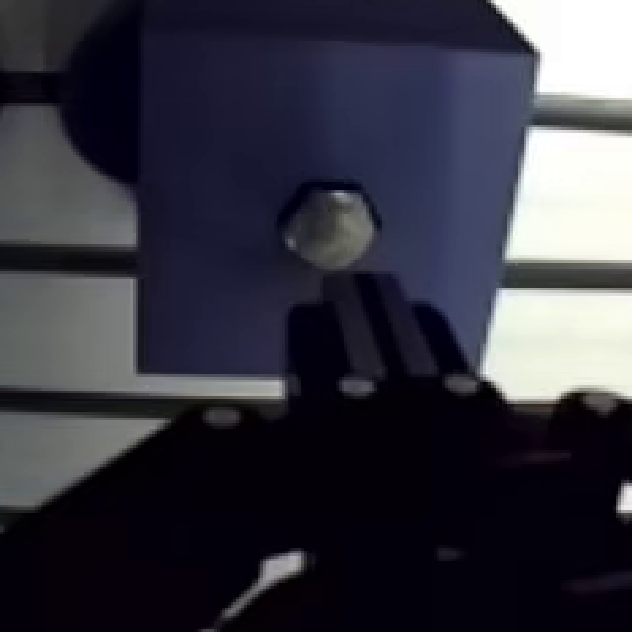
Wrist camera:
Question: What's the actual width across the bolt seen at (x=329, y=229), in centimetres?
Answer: I'd put it at 1.8 centimetres.

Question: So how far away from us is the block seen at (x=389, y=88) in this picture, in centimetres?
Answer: Looks like 18.9 centimetres.

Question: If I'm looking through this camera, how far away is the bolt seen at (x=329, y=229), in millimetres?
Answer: Close to 199 millimetres.

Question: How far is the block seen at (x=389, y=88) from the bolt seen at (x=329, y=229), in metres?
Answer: Straight line: 0.030 metres.

